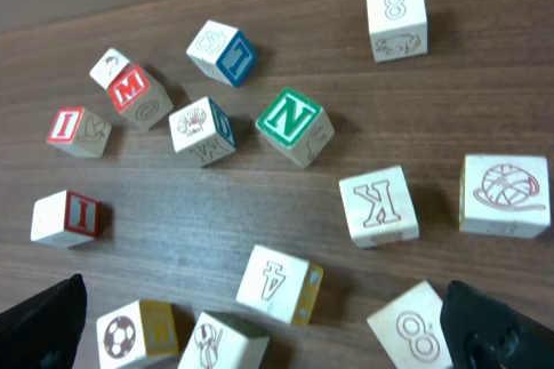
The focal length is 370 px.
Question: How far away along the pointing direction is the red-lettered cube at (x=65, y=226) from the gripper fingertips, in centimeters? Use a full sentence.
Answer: In the pointing direction, the distance still to close between the jaws and the red-lettered cube at (x=65, y=226) is 13.1 centimeters.

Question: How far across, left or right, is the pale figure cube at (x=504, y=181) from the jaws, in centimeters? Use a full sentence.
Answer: Measured sideways from the fingers, the position of the pale figure cube at (x=504, y=181) is 10.0 centimeters to the right.

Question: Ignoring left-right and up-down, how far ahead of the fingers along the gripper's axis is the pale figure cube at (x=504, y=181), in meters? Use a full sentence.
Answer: To be level with the pale figure cube at (x=504, y=181), the gripper must still advance 0.065 meters.

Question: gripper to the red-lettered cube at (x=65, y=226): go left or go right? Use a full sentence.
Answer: To reach the red-lettered cube at (x=65, y=226), the hand has to go left.

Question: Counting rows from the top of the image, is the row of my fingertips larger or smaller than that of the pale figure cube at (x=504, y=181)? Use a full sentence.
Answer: The row number is larger for the fingertips.

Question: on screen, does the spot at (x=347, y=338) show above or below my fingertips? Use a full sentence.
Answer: In the picture, the spot at (x=347, y=338) is below the fingertips.

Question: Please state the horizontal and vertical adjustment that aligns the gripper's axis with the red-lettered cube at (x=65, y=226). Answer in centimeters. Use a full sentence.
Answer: The alignment correction needed for the red-lettered cube at (x=65, y=226) in gripper coordinates is 13.2 centimeters to the left and 6.9 centimeters down.

